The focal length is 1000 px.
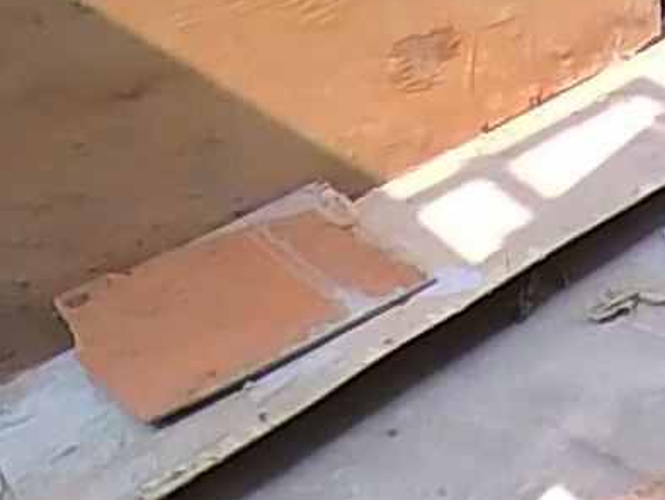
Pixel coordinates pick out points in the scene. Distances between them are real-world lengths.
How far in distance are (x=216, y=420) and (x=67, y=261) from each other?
0.36 metres

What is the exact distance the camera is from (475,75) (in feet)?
6.08

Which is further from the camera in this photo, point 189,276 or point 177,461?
point 189,276

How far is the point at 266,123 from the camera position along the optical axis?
160.4 cm

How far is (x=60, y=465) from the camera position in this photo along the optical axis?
1.29 meters

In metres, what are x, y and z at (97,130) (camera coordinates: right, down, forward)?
(-0.335, -0.171, 1.448)

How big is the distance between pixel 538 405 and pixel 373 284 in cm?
29.6

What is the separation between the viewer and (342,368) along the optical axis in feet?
4.55

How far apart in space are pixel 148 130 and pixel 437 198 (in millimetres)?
476

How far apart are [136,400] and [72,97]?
1.404 feet

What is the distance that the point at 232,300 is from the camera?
146.0cm

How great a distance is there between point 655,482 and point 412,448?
32.8cm

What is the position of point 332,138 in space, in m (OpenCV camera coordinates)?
(0.001, -0.188, 1.691)

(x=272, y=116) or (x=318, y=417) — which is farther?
(x=272, y=116)

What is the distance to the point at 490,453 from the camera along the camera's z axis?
135.8 cm

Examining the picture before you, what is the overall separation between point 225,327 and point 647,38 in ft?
3.66

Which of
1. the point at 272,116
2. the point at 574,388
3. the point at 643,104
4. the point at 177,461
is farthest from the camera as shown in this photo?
the point at 643,104

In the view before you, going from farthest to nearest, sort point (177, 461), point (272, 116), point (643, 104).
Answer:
point (643, 104), point (272, 116), point (177, 461)

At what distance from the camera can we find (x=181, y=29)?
1.42m

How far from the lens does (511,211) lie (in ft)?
5.25

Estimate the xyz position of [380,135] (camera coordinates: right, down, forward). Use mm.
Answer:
(84, -201, 1749)

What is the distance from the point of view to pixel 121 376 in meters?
1.40

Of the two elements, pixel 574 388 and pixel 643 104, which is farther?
pixel 643 104
